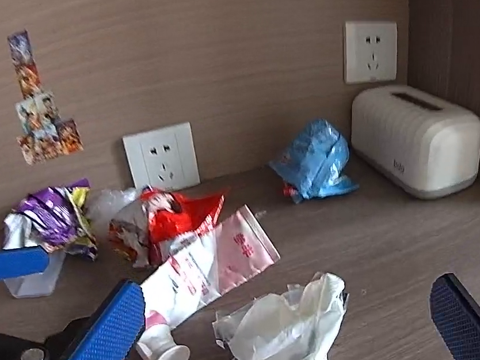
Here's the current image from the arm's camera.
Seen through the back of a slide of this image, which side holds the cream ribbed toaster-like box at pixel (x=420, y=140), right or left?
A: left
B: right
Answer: A
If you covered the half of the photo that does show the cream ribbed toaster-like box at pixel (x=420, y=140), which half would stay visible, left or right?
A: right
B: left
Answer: B
